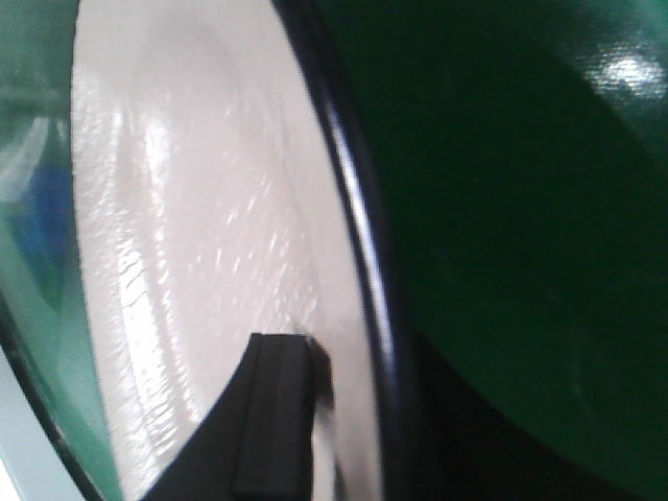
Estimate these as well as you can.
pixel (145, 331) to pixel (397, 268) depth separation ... 5.3 inches.
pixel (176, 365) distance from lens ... 8.0 inches.
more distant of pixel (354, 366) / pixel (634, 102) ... Pixel (634, 102).
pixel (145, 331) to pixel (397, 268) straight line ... 6.5 inches.
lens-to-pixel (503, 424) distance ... 2.9 inches.
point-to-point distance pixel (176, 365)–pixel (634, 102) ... 6.9 inches.
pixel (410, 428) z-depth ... 3.0 inches.
